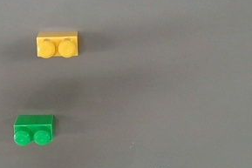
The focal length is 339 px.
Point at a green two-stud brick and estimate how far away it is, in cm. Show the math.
Location: (34, 130)
Opposite edges: (13, 130), (53, 130)
Size in pixels = 53 - 13 = 40 px
Physical size ≈ 6.5 cm
Depth = focal length × physical size / size in pixels = 339 × 6.5 / 40 = 55.1 cm
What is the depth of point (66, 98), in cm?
57.2
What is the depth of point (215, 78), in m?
0.57
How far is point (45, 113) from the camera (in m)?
0.58
